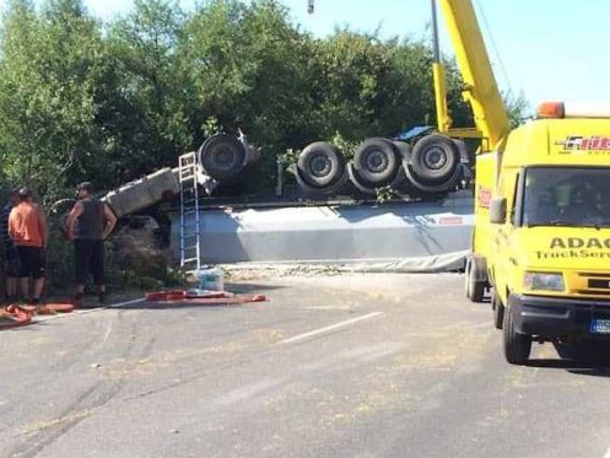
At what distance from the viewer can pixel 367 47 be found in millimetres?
37653

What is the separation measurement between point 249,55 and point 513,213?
17.7 meters

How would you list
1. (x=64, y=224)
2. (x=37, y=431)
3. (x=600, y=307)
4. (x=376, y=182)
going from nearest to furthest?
(x=37, y=431) < (x=600, y=307) < (x=64, y=224) < (x=376, y=182)

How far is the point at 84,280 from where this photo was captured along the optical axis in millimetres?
13666

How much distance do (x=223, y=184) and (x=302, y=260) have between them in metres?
2.86

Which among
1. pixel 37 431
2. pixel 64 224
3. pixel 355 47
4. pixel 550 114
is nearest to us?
pixel 37 431

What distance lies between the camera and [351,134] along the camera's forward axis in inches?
1285

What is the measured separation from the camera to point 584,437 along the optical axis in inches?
242

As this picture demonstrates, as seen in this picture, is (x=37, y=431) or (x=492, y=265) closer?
(x=37, y=431)

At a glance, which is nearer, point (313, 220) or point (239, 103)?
point (313, 220)

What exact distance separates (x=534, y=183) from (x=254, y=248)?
447 inches

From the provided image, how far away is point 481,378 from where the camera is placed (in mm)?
8067

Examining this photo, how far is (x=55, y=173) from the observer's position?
20.3 m

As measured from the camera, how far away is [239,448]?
5846mm

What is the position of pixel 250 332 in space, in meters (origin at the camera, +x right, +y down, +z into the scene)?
(-0.66, 1.26, 10.83)

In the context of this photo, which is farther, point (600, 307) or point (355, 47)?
point (355, 47)

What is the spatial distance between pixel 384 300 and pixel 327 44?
24.5 metres

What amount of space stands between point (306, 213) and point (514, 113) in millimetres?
28124

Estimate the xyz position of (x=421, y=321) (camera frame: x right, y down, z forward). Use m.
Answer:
(1.58, 1.24, 11.94)

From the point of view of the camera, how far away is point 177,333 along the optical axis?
1073 cm

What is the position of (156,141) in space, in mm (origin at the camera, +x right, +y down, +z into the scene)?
(-3868, -2272, 23015)

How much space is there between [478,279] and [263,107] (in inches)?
556

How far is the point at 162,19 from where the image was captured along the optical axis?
25.4m
